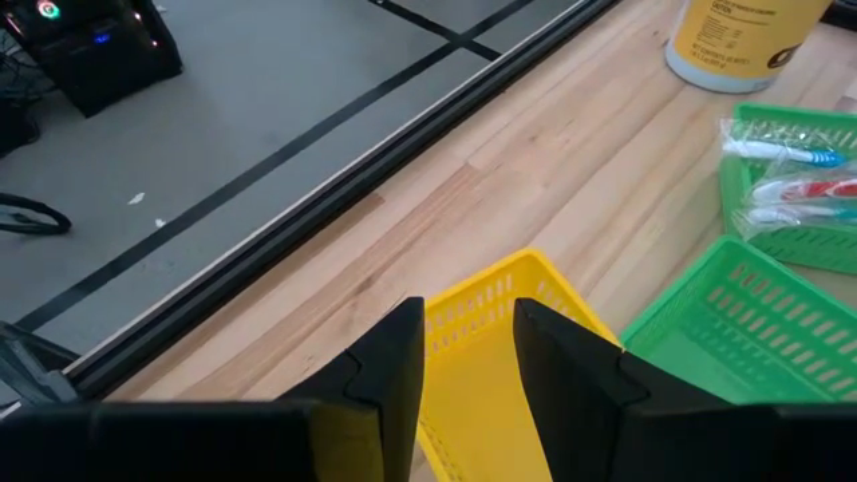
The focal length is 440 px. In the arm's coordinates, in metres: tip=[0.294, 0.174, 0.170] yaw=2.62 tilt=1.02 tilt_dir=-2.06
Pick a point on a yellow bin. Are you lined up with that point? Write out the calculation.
Yellow bin: pixel (477, 435)
Going straight down, the gripper lands at: (466, 468)
Error right in the image ≈ 0.007 m
Error up in the image ≈ 0.018 m
Image right, in the arm's axes = (cos(yaw), sin(yaw)) = (cos(2.62), sin(2.62)) = (-0.867, 0.498)
Image up, in the arm's axes = (-sin(yaw), cos(yaw)) = (-0.498, -0.867)
Move = error right × image right + error up × image up = 0.007 × (-0.867, 0.498) + 0.018 × (-0.498, -0.867) = (-0.015, -0.012) m
New position = tip + move = (0.294, 0.174) + (-0.015, -0.012) = (0.279, 0.162) m
Length of the move = √((-0.015)² + (-0.012)²) = 0.019 m
Lined up (within 0.02 m)? 0.019 < 0.02, so yes
